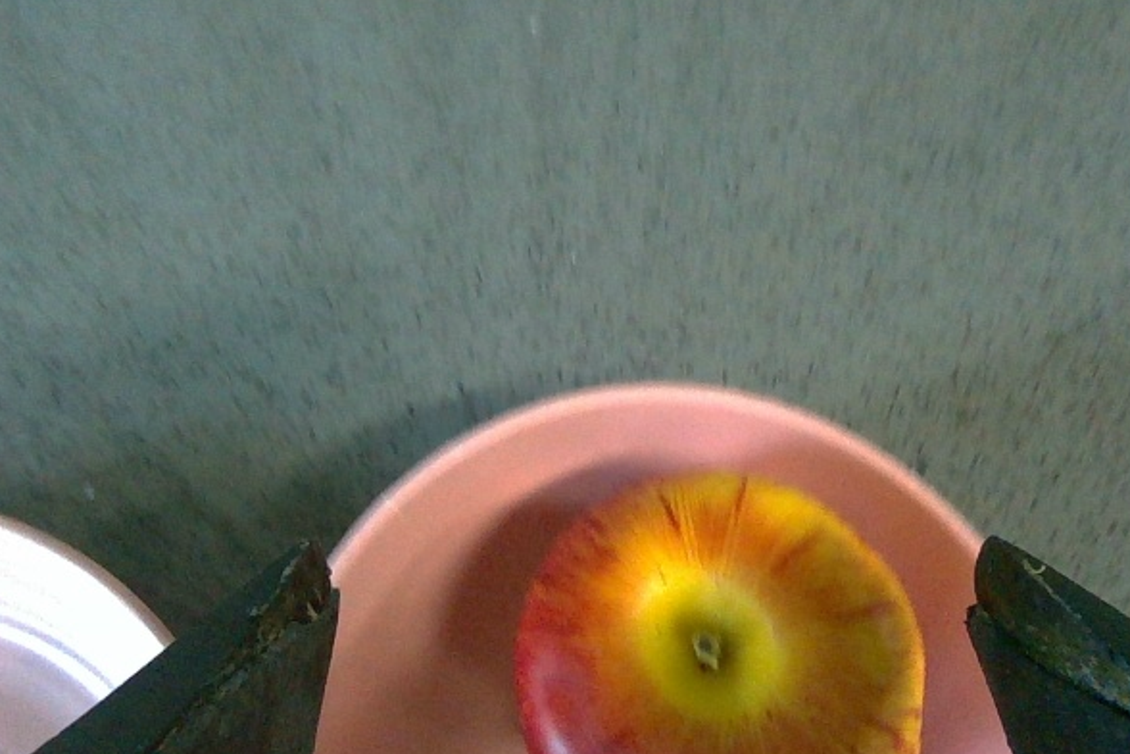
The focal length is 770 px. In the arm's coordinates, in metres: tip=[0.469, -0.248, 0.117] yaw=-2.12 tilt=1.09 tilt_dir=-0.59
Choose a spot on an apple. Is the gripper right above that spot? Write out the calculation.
Apple: at (721, 660)
Going straight down, the gripper lands at: (613, 600)
Error right in the picture ≈ 0.015 m
Error up in the picture ≈ -0.009 m
Picture right, in the arm's axes = (cos(yaw), sin(yaw)) = (cos(-2.12), sin(-2.12)) = (-0.522, -0.853)
Picture up, in the arm's axes = (-sin(yaw), cos(yaw)) = (0.853, -0.522)
Move = error right × picture right + error up × picture up = 0.015 × (-0.522, -0.853) + (-0.009) × (0.853, -0.522) = (-0.016, -0.008) m
Target = tip + move = (0.469, -0.248) + (-0.016, -0.008) = (0.453, -0.256) m
Length of the move = √((-0.016)² + (-0.008)²) = 0.018 m
Lined up (within 0.02 m)? 0.018 < 0.02, so yes
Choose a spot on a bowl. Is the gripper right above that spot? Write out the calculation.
Bowl: at (435, 591)
Going straight down, the gripper lands at: (613, 600)
Error right in the picture ≈ -0.030 m
Error up in the picture ≈ 0.009 m
Picture right, in the arm's axes = (cos(yaw), sin(yaw)) = (cos(-2.12), sin(-2.12)) = (-0.522, -0.853)
Picture up, in the arm's axes = (-sin(yaw), cos(yaw)) = (0.853, -0.522)
Move = error right × picture right + error up × picture up = -0.030 × (-0.522, -0.853) + 0.009 × (0.853, -0.522) = (0.023, 0.021) m
Target = tip + move = (0.469, -0.248) + (0.023, 0.021) = (0.492, -0.227) m
Length of the move = √(0.023² + 0.021²) = 0.031 m
Lined up (within 0.02 m)? 0.031 ≥ 0.02, so no
